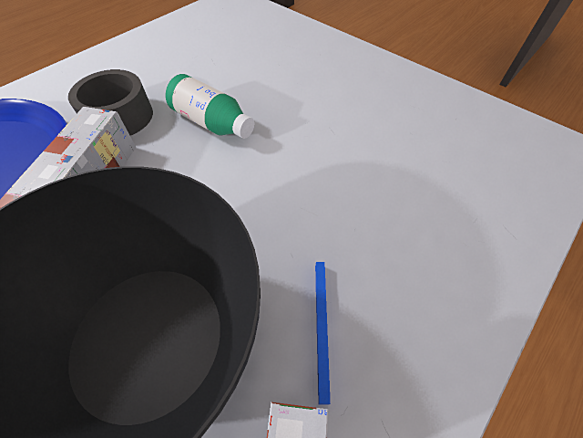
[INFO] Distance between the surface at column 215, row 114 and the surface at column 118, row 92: 7.5 inches
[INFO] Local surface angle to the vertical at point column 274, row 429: 90°
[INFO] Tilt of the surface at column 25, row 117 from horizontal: 26°
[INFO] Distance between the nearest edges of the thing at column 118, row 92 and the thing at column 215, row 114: 1.2 inches
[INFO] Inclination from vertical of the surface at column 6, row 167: 90°
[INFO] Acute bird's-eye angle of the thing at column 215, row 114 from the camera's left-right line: 36°
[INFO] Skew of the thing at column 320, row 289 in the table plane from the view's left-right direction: 89°
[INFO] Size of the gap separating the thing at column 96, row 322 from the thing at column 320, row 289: 2.9 inches
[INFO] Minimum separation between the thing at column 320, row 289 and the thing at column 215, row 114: 8.1 inches
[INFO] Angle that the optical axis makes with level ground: 56°
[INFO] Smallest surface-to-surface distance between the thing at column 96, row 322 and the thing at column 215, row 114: 6.4 inches
